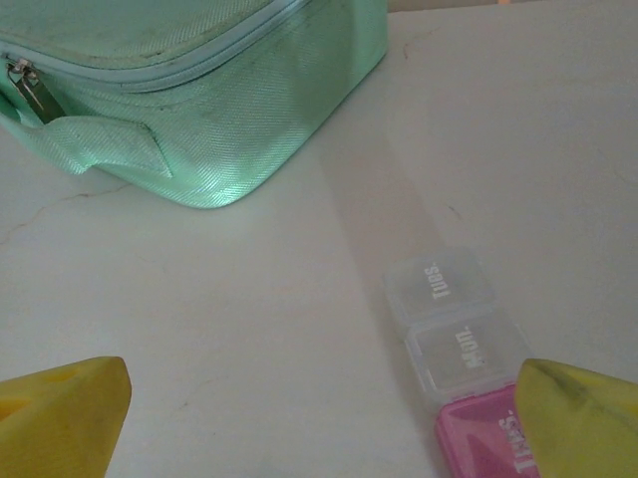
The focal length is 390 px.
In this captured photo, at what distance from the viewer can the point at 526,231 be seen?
18.9 centimetres

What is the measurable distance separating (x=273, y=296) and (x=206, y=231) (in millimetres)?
59

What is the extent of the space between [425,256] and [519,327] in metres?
0.048

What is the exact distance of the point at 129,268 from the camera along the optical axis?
8.13 inches

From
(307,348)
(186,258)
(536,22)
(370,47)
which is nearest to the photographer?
(307,348)

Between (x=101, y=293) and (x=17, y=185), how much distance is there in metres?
0.126

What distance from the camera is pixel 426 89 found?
0.271 metres

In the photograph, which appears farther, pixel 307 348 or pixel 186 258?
pixel 186 258

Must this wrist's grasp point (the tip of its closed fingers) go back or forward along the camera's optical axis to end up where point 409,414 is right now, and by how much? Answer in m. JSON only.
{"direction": "forward", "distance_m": 0.053}

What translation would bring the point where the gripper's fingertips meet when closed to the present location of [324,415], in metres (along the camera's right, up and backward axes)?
(0.002, -0.035, -0.056)

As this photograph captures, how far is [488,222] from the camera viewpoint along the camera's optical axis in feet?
0.640

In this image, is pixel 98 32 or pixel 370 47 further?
pixel 370 47

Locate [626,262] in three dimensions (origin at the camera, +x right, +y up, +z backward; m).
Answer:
(0.138, -0.010, -0.172)

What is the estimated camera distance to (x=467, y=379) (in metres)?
0.139

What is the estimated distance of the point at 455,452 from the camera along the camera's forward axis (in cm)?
12.6

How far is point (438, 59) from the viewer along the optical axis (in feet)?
0.961

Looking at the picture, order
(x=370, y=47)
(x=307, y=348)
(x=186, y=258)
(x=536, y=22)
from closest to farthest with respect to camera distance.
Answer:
1. (x=307, y=348)
2. (x=186, y=258)
3. (x=370, y=47)
4. (x=536, y=22)

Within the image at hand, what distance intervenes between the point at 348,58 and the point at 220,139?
114 mm

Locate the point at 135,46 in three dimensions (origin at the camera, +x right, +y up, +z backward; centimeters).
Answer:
(-7.7, 8.1, -16.3)

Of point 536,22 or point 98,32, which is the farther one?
point 536,22

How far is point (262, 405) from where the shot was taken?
156 mm

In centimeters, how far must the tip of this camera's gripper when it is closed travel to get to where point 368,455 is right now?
6.6

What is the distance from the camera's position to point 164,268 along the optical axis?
0.668 ft

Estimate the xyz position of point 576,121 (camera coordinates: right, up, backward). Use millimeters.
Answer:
(155, 70, -232)

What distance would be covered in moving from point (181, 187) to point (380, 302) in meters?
0.123

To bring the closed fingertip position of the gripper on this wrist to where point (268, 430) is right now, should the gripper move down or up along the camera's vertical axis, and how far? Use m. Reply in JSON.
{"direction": "down", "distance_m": 0.040}

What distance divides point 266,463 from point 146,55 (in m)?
0.166
